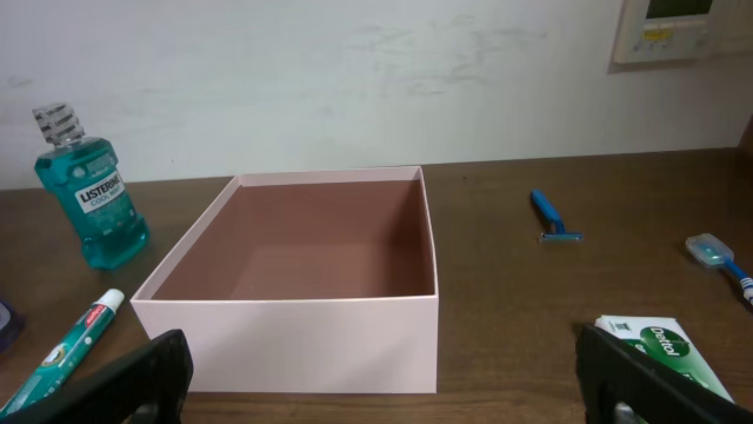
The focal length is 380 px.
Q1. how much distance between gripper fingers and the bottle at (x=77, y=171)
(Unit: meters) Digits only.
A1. 0.421

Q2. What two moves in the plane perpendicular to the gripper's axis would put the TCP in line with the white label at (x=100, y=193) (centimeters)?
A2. left 29.1 / down 7.9

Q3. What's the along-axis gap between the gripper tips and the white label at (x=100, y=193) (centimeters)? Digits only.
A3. 29.9

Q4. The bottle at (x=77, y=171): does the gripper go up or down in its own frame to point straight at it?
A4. down

